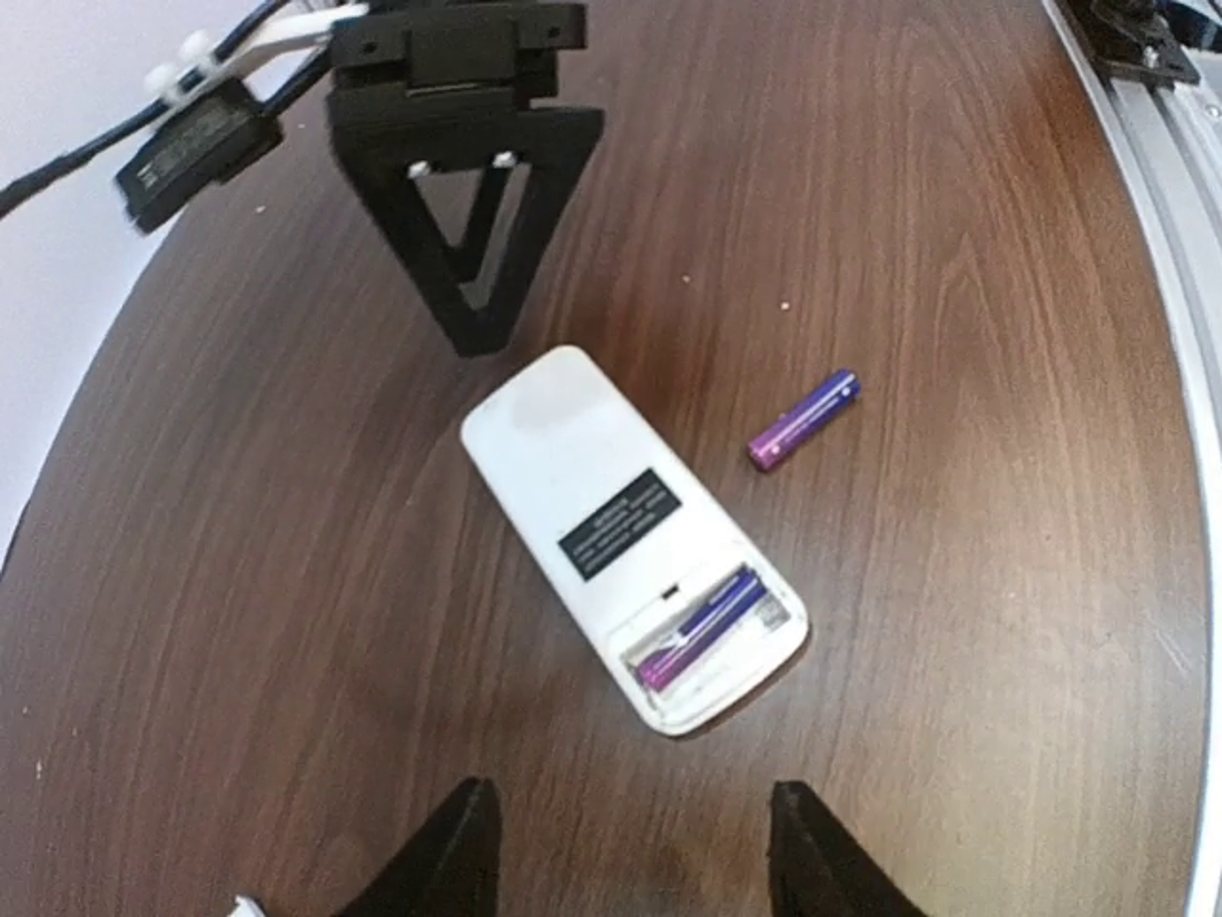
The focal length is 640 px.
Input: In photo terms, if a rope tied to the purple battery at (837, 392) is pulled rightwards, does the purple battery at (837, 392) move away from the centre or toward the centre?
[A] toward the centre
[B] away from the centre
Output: [B]
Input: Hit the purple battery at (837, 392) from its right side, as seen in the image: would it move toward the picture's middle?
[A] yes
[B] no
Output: [A]
